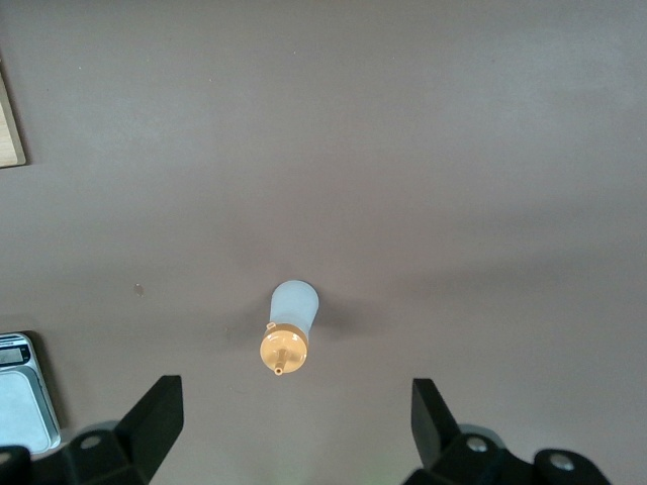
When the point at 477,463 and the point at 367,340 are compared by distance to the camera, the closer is the point at 477,463.
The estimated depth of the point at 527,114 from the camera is 53.2 centimeters.
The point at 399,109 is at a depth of 53.2 centimeters.
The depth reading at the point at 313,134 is 54.1 centimeters.
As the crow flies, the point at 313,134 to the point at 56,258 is 43.1 centimeters.
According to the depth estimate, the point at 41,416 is 60.9 centimeters from the camera.
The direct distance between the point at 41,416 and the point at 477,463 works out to 73.7 centimeters.
